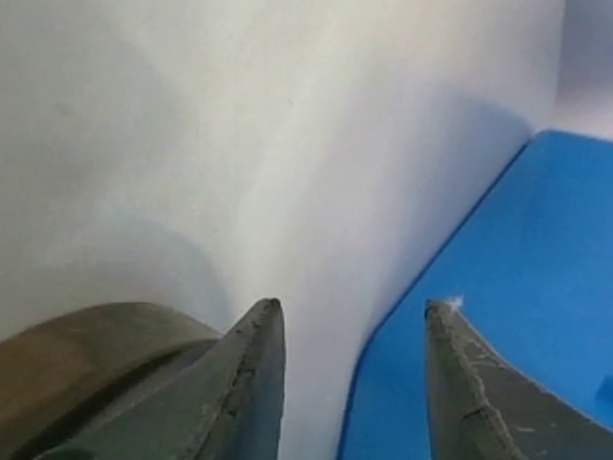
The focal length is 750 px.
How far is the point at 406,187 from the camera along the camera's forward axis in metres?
0.322

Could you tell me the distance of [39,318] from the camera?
139mm

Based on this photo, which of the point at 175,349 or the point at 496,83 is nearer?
the point at 175,349

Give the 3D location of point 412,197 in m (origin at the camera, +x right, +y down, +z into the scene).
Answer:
(0.048, -0.015, 0.335)

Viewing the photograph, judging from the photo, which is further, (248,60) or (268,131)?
(268,131)

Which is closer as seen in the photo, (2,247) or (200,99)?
(2,247)

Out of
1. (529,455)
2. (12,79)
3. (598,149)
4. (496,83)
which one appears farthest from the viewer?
(598,149)

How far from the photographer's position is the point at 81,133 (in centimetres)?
13.1

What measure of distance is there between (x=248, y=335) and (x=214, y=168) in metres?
0.062

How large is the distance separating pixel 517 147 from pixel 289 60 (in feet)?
1.281

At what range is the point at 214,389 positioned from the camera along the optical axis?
99 mm

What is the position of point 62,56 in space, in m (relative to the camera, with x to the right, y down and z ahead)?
(-0.038, -0.027, 0.121)

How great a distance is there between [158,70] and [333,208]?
4.62 inches

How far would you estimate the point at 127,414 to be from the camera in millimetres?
91

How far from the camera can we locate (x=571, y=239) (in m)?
0.416

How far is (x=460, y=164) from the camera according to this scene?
0.397 meters

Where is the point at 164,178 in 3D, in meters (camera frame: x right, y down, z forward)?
(-0.029, -0.011, 0.158)

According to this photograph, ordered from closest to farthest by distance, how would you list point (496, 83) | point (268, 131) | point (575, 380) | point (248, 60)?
1. point (248, 60)
2. point (268, 131)
3. point (575, 380)
4. point (496, 83)

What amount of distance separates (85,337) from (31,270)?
0.055ft

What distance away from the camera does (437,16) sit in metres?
0.275

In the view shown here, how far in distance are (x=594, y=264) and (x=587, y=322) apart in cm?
5.5

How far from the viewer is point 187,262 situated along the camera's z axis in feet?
0.588

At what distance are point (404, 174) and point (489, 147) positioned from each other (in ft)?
0.511
